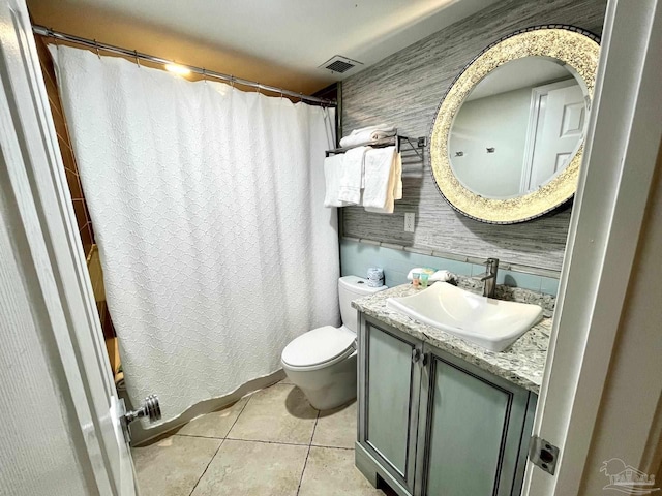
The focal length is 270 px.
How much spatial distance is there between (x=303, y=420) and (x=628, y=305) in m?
1.79

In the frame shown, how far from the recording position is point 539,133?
108 cm

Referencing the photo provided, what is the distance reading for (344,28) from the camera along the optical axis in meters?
1.32

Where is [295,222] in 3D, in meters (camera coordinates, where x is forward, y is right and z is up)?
(1.95, -0.26, 0.19)

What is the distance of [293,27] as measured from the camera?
4.27 ft

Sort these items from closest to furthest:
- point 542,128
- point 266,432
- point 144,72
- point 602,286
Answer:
point 602,286
point 542,128
point 144,72
point 266,432

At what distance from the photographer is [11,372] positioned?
8.6 inches

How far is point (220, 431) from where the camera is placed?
1635 mm

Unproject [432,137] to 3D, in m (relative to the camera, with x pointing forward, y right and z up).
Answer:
(1.39, 0.53, 0.58)

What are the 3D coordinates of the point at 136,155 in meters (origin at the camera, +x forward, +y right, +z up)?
(1.35, -0.99, 0.47)

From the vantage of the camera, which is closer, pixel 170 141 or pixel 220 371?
pixel 170 141

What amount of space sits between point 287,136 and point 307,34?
60 cm

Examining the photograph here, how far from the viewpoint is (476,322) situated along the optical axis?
3.81 ft

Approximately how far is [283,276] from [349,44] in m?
1.49

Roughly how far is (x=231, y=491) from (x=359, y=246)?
1581mm

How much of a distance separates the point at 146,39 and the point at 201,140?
21.2 inches

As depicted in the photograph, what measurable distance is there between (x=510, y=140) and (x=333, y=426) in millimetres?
1828

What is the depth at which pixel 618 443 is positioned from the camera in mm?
375

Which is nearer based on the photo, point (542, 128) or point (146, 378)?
point (542, 128)

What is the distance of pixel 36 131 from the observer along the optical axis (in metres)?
0.43

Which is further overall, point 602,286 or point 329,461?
point 329,461

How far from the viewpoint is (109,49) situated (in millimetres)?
1263

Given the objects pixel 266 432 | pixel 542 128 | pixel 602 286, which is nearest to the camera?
pixel 602 286
